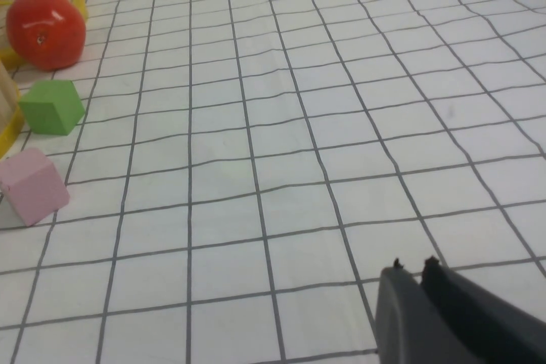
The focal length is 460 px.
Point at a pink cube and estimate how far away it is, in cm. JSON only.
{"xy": [32, 184], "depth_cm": 30.5}
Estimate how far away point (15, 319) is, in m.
0.265
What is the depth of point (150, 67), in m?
0.463
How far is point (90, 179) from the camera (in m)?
0.348
